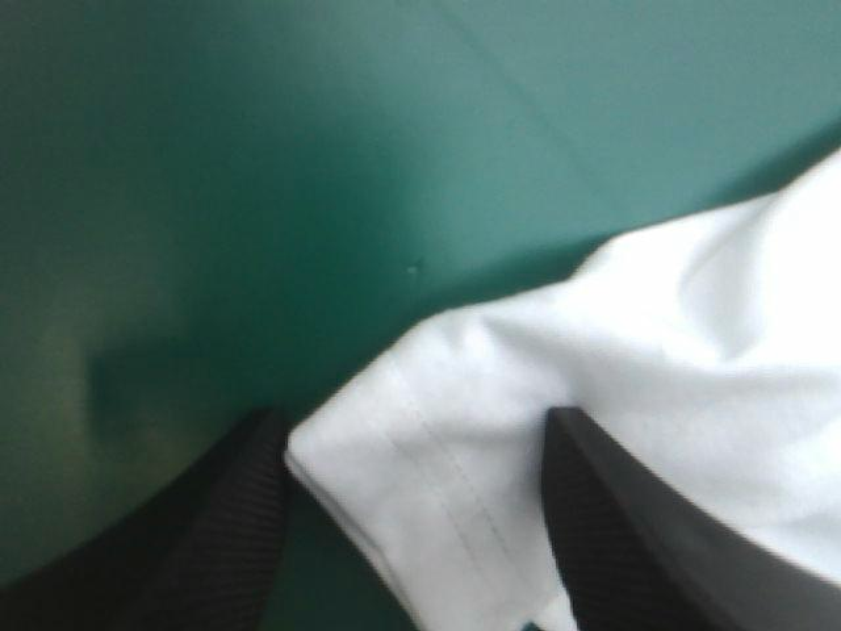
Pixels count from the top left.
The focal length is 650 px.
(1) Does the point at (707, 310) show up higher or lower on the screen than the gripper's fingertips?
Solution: In the photo, the point at (707, 310) appears higher than the gripper's fingertips.
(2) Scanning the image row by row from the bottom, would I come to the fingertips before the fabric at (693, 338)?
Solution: Yes.
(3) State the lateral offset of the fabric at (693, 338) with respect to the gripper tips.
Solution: Best guess: 4.8 centimeters to the right.
